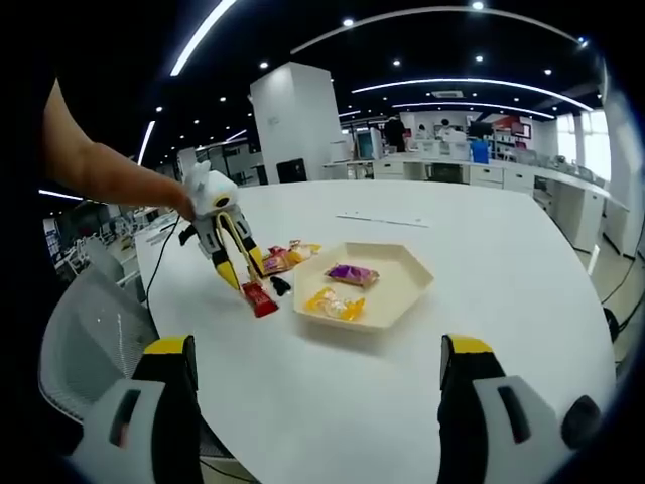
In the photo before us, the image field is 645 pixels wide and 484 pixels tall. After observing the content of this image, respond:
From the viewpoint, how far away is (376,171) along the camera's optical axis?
2.373m

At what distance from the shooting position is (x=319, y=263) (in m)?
0.380

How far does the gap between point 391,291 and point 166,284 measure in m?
0.516

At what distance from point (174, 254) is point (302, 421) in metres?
0.702

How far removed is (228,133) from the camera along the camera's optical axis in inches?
199.10

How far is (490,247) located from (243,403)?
510mm

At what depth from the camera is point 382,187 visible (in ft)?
3.152

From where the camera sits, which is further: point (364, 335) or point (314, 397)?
point (364, 335)

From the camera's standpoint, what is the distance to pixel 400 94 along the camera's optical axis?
4765 millimetres

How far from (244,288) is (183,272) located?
262 mm

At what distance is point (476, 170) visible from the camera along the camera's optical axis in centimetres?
164.5

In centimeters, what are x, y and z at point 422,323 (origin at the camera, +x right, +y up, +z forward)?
(13.4, -10.1, 23.7)

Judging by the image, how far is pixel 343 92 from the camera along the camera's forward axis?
4422 millimetres

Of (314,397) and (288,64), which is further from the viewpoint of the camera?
(288,64)

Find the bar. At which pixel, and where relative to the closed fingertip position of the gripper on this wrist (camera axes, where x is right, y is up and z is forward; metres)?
(259, 298), offset (-0.106, -0.031, 0.195)

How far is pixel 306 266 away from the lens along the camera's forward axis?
36.6cm

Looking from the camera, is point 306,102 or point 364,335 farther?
point 306,102

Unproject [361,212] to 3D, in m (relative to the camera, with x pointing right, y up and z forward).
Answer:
(0.134, 0.104, 0.662)

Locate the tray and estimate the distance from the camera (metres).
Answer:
[404, 287], 0.300 metres

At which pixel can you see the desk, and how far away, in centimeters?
[484, 252], 33.8 centimeters
